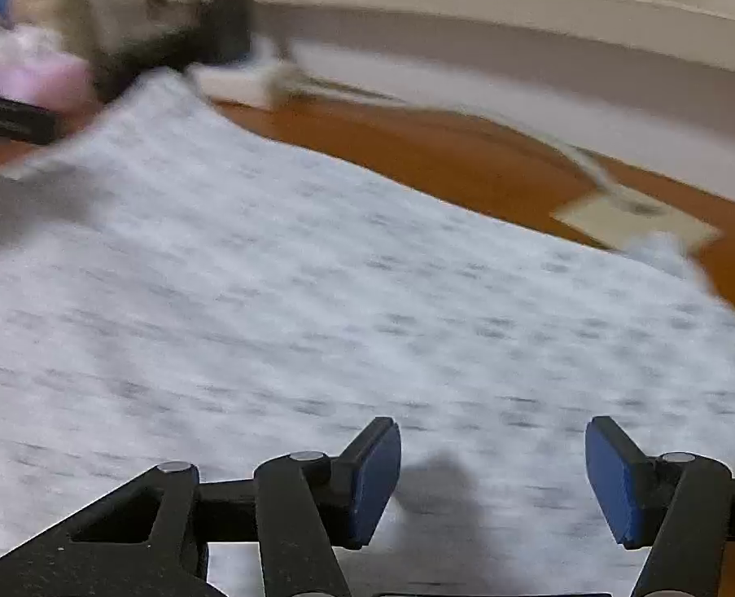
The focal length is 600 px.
The estimated depth of point (x=558, y=331) from the camera is 20.7 centimeters.
From the viewpoint of this photo, point (x=181, y=234) is 29.9 centimeters away.
In the comparison between point (x=627, y=113) and point (x=306, y=0), the closer to the camera is point (x=627, y=113).
Point (x=157, y=274) is at a depth of 27.0 centimeters.
In the comparison between point (x=120, y=81) and point (x=647, y=168), the closer to the camera is point (x=647, y=168).
The 3D distance between point (x=647, y=168) and point (x=157, y=274) comes to 27.7 centimeters.
